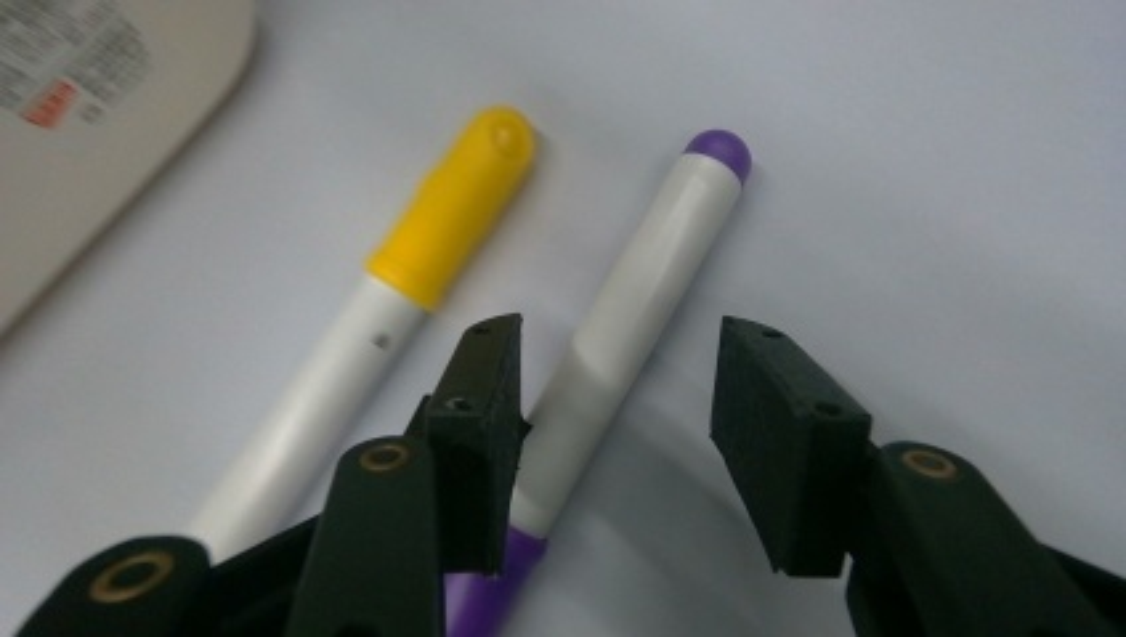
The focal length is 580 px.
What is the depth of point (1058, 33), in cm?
13.1
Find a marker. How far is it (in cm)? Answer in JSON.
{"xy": [463, 195], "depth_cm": 11.9}
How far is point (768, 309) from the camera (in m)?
0.122
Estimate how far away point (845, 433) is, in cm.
6.7
